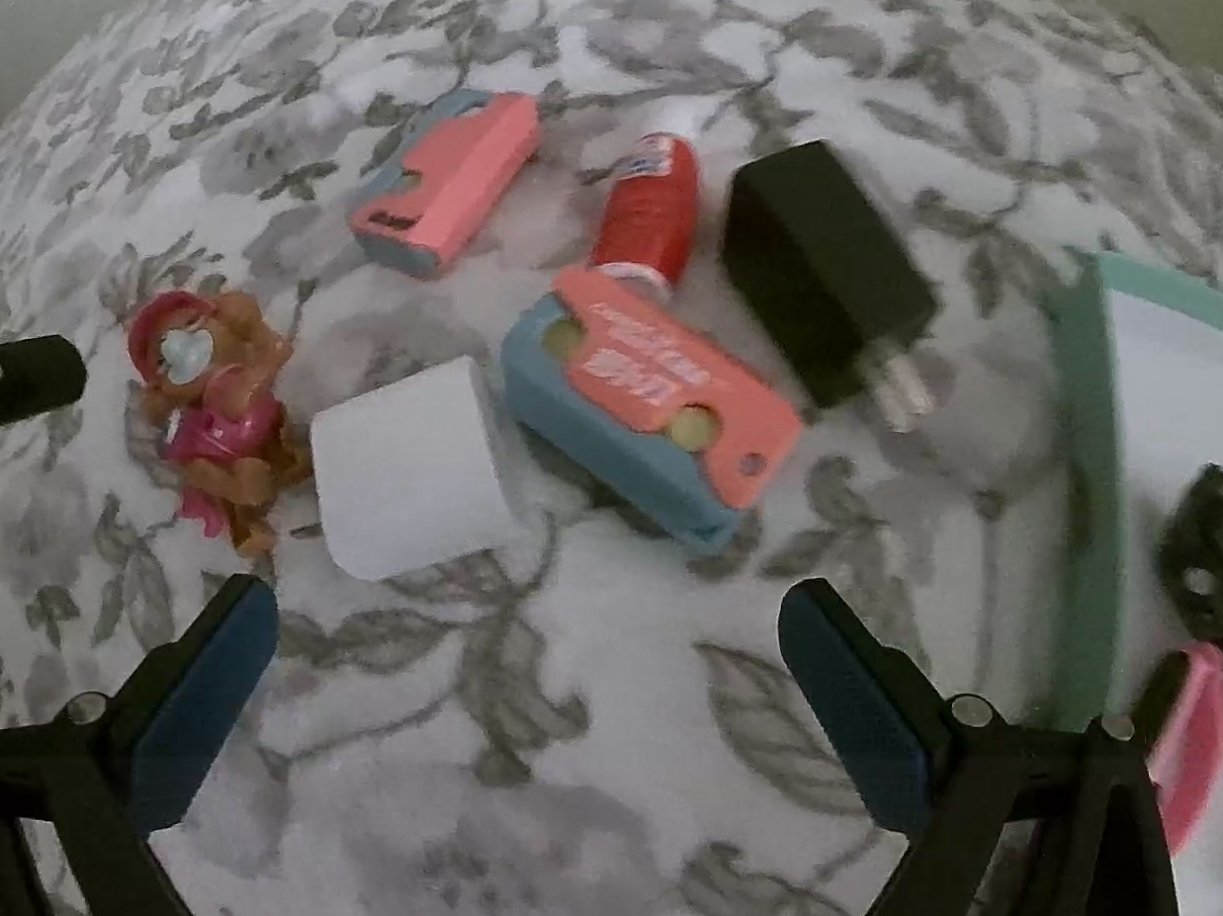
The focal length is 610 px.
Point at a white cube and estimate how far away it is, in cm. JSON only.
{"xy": [413, 481], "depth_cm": 12.7}
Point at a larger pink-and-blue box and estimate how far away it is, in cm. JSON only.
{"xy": [650, 412], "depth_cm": 12.7}
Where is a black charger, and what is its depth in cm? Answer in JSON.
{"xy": [825, 270], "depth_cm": 11.3}
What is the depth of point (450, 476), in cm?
12.5
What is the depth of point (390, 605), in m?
0.142
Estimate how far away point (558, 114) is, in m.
0.200
